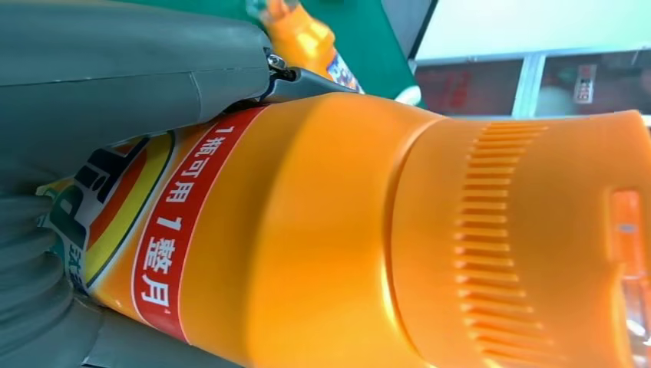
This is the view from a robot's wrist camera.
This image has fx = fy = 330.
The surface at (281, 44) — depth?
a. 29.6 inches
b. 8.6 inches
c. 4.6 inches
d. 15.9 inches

d. 15.9 inches

